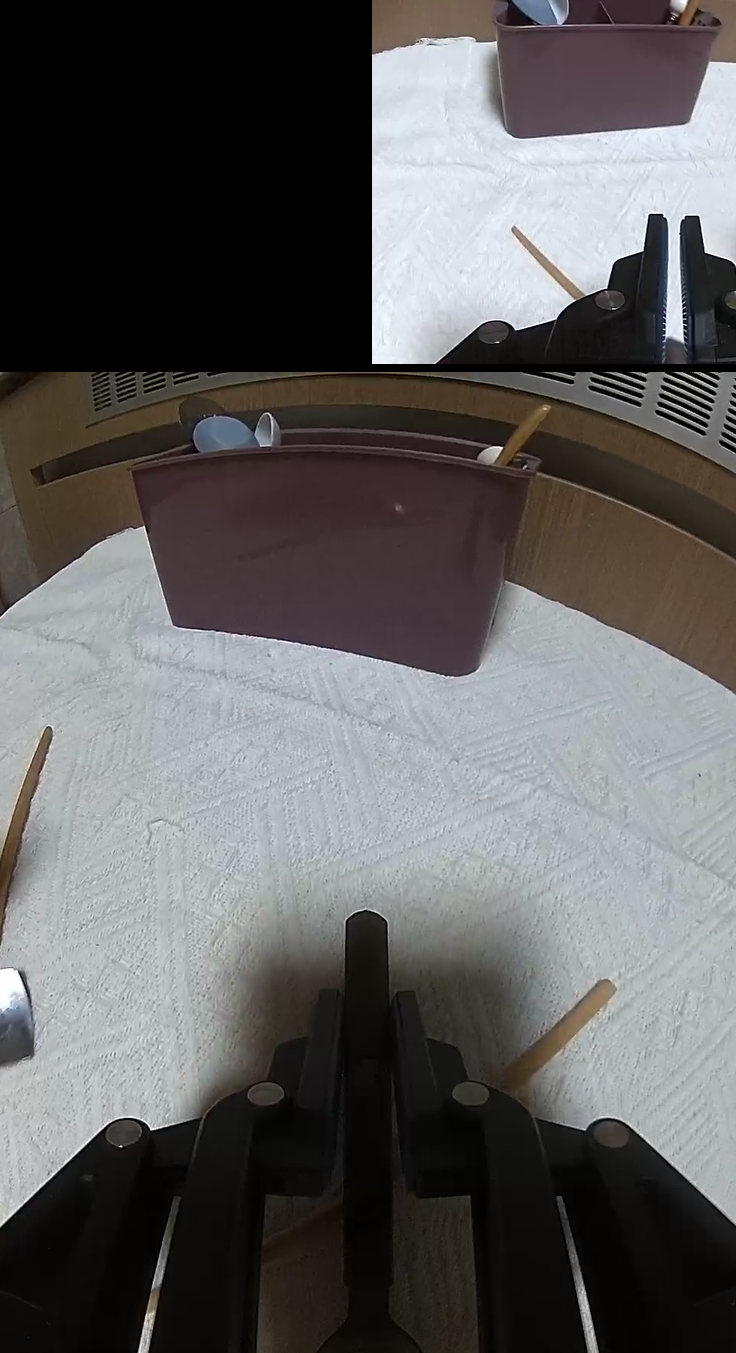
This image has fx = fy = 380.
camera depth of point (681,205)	27.4 cm
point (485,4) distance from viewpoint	38.0 cm
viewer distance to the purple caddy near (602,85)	29.5 cm
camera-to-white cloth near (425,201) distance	27.5 cm
